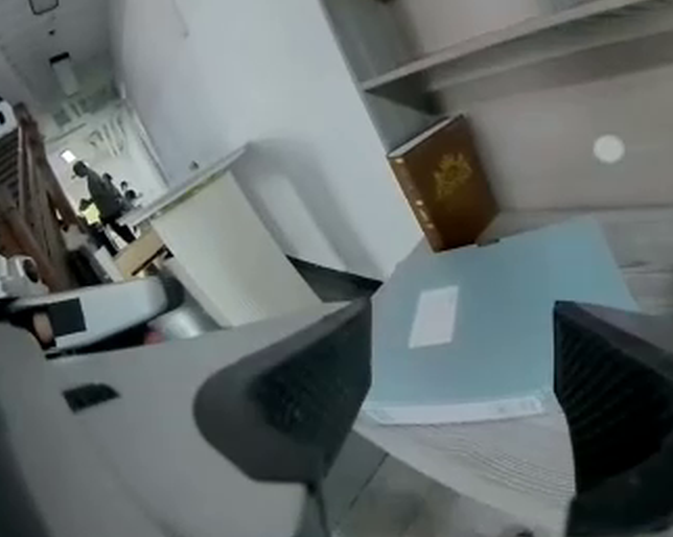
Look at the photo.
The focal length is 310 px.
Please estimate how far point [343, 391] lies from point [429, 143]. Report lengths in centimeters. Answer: Around 44 cm
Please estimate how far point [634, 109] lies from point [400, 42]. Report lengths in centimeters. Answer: Around 41 cm
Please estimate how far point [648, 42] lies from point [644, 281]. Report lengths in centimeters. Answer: Around 32 cm
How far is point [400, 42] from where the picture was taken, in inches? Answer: Around 18 in
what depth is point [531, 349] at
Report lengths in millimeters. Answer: Around 289 mm
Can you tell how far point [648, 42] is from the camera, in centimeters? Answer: Around 18 cm
